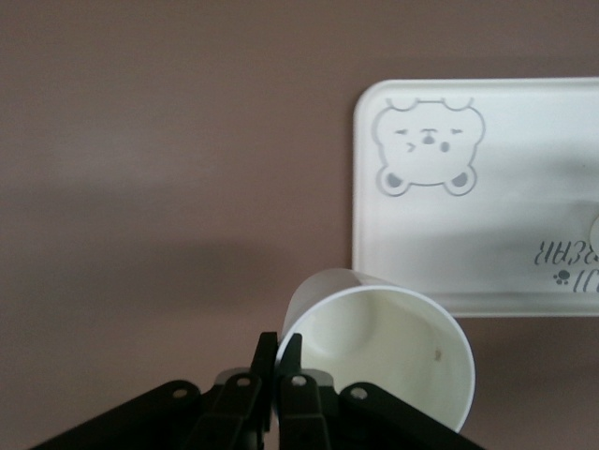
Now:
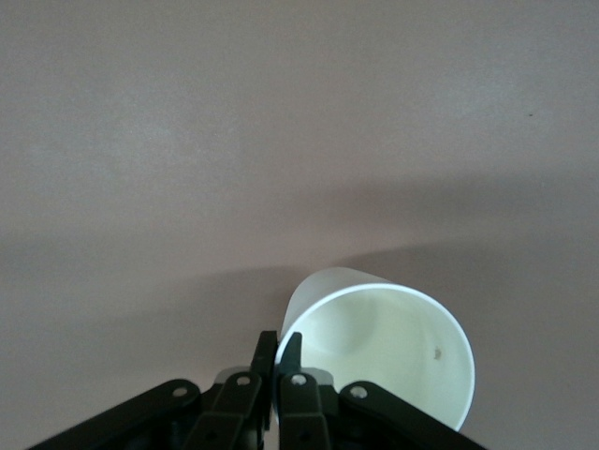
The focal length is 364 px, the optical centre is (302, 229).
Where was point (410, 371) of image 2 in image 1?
moved
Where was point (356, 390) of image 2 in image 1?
on the gripper
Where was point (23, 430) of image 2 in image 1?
out of view
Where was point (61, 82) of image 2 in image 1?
out of view
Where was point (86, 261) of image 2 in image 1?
out of view
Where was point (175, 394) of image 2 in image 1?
on the gripper
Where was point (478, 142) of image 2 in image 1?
[211, 327]
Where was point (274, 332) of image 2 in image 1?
on the gripper
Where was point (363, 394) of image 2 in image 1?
on the gripper
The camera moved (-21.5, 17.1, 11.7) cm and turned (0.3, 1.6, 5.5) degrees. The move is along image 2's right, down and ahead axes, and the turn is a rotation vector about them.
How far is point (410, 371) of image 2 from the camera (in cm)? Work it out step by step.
In image 1: it moved, so can't triangulate
Depth ≈ 18.7 cm
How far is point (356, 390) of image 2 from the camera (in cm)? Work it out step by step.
In image 1: it moves with the camera, so can't triangulate
Depth ≈ 11.1 cm
